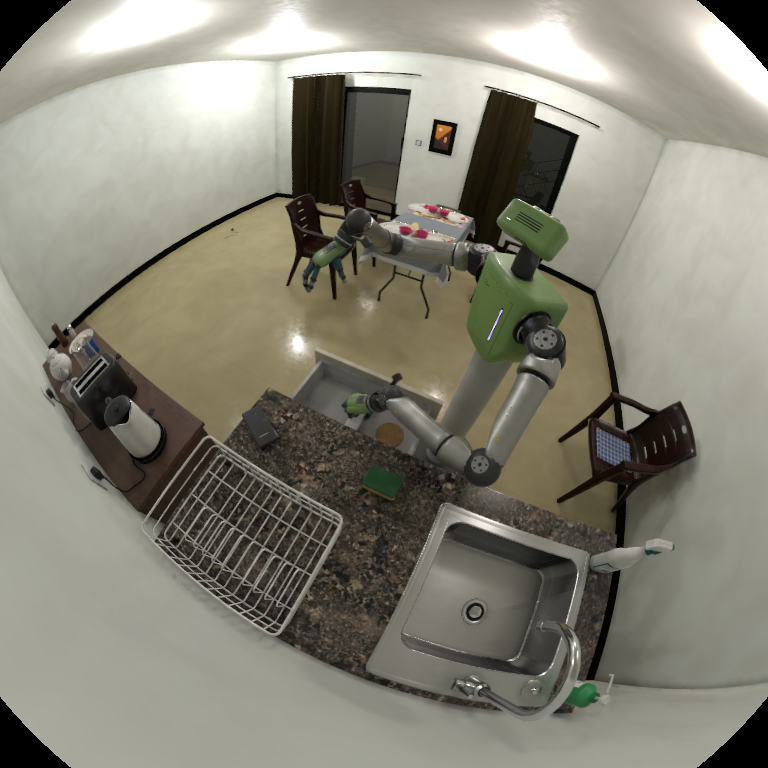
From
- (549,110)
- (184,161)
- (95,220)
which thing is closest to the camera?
(95,220)

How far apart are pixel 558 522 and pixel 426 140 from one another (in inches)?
174.74

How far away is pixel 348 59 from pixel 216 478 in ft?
16.859

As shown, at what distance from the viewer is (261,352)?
7.295 feet

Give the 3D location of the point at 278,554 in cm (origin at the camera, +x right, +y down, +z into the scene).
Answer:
(-26.4, 42.7, 63.2)

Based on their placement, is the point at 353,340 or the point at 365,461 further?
the point at 353,340

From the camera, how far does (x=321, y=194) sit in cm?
423.0

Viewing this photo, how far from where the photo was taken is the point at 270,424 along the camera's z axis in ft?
2.760

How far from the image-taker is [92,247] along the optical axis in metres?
2.016

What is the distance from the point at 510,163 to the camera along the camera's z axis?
110.85 inches

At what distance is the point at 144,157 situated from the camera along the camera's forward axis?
2.015m

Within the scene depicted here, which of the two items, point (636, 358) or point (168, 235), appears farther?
point (168, 235)

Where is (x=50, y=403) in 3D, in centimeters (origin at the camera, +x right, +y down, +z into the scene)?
(-137.6, 8.0, 67.0)

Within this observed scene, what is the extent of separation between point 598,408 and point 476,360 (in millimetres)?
1242

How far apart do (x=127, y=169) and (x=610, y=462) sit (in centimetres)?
537.7

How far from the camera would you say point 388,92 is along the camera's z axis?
2.705 metres

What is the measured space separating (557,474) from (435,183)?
3.940 metres

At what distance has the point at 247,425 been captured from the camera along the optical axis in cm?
82.8

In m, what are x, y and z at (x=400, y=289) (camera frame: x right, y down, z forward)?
(0.168, -0.960, 2.930)

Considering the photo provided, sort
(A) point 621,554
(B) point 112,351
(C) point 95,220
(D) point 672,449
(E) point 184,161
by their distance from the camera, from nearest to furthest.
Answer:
1. (A) point 621,554
2. (B) point 112,351
3. (D) point 672,449
4. (C) point 95,220
5. (E) point 184,161

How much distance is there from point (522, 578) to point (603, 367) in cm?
277.6

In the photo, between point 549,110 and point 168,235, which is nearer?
point 549,110

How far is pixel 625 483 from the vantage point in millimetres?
1389
